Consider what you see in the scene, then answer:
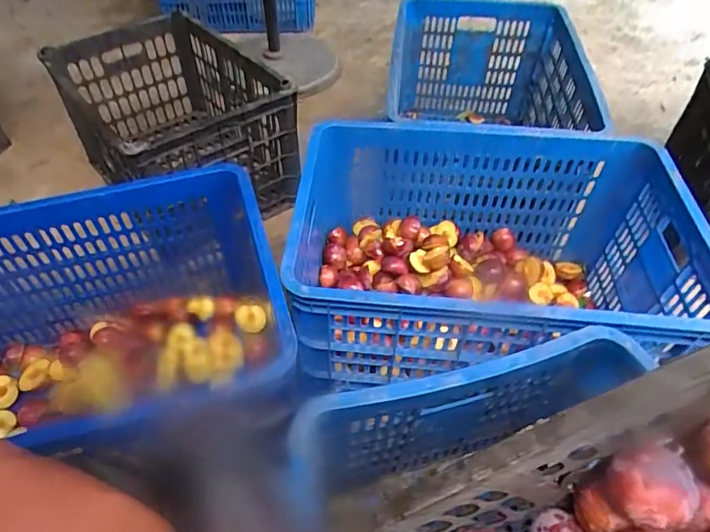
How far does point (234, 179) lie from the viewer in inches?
27.15

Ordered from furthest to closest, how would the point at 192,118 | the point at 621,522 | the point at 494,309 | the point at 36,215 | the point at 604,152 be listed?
the point at 192,118 > the point at 604,152 > the point at 36,215 > the point at 494,309 > the point at 621,522

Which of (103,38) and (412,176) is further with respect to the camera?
(103,38)

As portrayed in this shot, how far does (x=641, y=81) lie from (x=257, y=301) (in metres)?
1.583

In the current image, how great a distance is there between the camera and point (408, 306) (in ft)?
1.858

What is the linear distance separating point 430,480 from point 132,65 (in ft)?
3.493

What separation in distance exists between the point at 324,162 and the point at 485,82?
76.8 cm

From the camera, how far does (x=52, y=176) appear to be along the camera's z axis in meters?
1.165

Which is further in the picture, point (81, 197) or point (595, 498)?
point (81, 197)

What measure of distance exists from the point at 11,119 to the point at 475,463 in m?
1.353

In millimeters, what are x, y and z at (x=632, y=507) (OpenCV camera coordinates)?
(176, 154, 322)

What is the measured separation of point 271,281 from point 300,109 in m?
1.006

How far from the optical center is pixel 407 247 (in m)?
0.879

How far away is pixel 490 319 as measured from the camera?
1.907 feet

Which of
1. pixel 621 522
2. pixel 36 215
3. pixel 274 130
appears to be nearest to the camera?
pixel 621 522

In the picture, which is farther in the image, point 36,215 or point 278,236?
point 278,236

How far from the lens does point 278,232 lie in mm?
1071

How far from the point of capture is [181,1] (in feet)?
4.021

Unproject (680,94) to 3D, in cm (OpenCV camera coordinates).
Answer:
(106.9, -56.7, 166.9)

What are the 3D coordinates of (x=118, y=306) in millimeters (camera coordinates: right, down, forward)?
(-401, 68, 815)

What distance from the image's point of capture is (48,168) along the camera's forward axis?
1.164 meters

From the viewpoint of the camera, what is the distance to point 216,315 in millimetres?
897

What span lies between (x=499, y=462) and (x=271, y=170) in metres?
0.824
